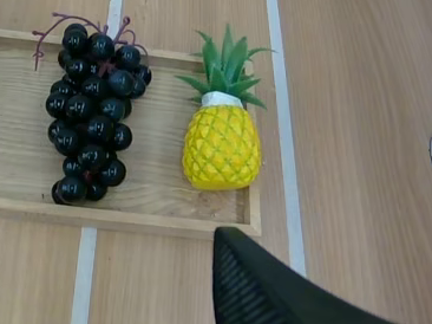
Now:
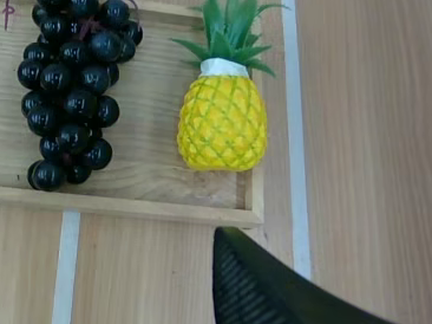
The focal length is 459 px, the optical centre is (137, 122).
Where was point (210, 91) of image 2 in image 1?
[210, 118]
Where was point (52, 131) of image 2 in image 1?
[74, 152]
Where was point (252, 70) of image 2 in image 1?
[246, 103]
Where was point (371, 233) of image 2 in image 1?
[361, 251]
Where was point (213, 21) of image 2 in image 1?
[211, 61]
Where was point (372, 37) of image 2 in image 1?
[353, 80]
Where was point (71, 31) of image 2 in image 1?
[91, 71]
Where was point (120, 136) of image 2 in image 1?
[133, 162]
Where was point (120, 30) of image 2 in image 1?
[133, 71]
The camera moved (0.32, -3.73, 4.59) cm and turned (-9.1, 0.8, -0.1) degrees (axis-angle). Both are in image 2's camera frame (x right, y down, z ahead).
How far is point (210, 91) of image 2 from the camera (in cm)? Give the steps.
Same point in image 1: (210, 118)
Lens distortion: small
With the camera's turn undone = (210, 118) rotated by (9.1, -0.8, 0.1) degrees = (204, 45)
Parallax in y = 45 - 91 = -46 px
Pixels from centre = 45 - 122 = -77 px
Depth = (focal length * move down - pixels from centre * move ahead) / parallax = (459 * (-3.73) - (-77) * 4.59) / (-46) = (-1712.07 - (-353.43)) / (-46) = -1358.64 / (-46) = 29.5 cm
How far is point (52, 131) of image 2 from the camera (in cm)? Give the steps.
Same point in image 1: (74, 152)
Lens distortion: small
With the camera's turn undone = (74, 152) rotated by (9.1, -0.8, 0.1) degrees = (67, 79)
Parallax in y = 79 - 131 = -52 px
Pixels from centre = 79 - 122 = -43 px
Depth = (focal length * move down - pixels from centre * move ahead) / parallax = (459 * (-3.73) - (-43) * 4.59) / (-52) = (-1712.07 - (-197.37)) / (-52) = -1514.7 / (-52) = 29.1 cm
